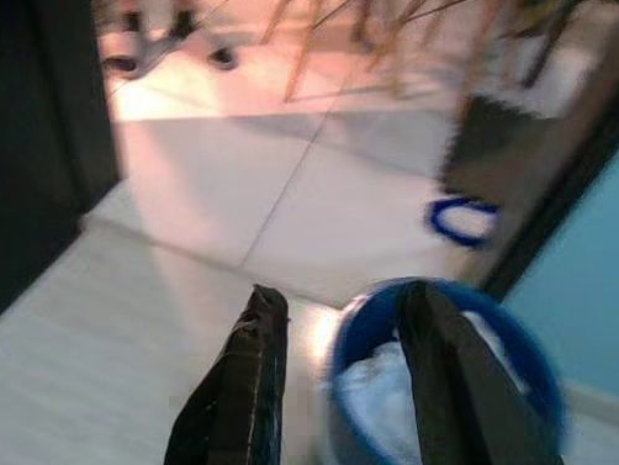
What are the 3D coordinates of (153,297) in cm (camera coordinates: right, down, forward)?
(-29.9, 12.7, 96.4)

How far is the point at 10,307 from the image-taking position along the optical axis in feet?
2.965

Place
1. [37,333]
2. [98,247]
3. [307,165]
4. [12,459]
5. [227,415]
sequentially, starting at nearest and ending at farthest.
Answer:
[227,415] → [12,459] → [37,333] → [98,247] → [307,165]

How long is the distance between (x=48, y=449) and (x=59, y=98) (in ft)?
1.884

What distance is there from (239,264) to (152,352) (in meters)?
0.259

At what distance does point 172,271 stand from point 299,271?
0.259 meters

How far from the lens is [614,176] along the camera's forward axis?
63.0 centimetres

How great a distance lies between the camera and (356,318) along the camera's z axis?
0.642 metres

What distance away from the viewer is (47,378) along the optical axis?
2.733 ft

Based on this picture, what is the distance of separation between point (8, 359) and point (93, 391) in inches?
6.31

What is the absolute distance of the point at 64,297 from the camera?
0.934 meters

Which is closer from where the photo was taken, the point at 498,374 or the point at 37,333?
the point at 498,374

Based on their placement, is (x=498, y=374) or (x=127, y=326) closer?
(x=498, y=374)

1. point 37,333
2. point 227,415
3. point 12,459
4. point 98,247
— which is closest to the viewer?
point 227,415

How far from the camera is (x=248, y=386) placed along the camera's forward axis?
71 millimetres

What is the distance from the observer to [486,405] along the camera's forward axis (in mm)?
70

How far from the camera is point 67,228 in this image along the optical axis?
3.249 feet

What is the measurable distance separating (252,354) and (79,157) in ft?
3.296

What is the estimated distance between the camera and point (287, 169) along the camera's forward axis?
4.264 ft

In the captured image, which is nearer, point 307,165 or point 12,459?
point 12,459

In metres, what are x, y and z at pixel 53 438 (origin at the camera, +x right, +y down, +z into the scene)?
(-0.403, 0.324, 0.775)

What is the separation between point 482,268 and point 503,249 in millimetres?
100

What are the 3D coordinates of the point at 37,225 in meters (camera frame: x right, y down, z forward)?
(-0.489, -0.012, 0.905)
